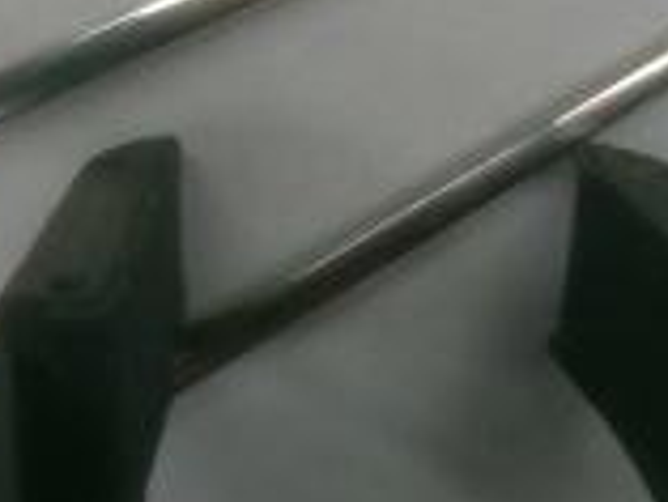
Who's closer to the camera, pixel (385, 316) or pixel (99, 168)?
Pixel (99, 168)
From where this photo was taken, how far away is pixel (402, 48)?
10.3 cm
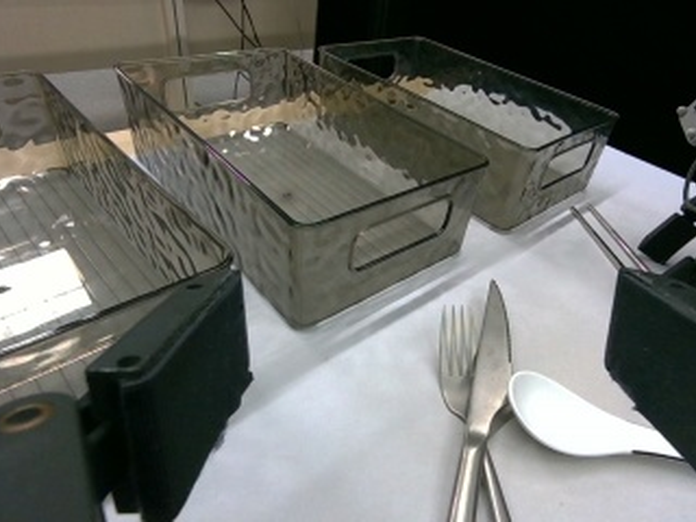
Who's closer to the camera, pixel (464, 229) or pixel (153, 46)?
Pixel (464, 229)
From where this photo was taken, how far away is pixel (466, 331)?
28.9 cm
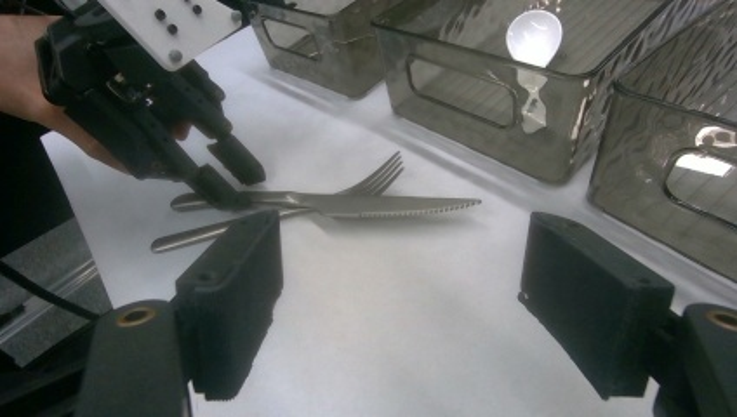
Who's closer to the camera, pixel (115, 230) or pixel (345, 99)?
Pixel (115, 230)
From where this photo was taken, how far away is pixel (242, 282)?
7.2 cm
